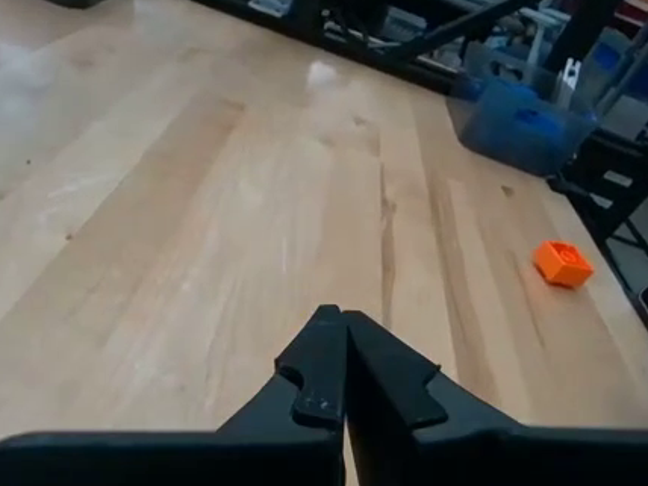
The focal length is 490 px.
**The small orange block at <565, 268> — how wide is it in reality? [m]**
The small orange block at <565, 268>: about 0.046 meters.

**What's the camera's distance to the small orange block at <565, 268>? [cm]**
It's 39.8 centimeters away.

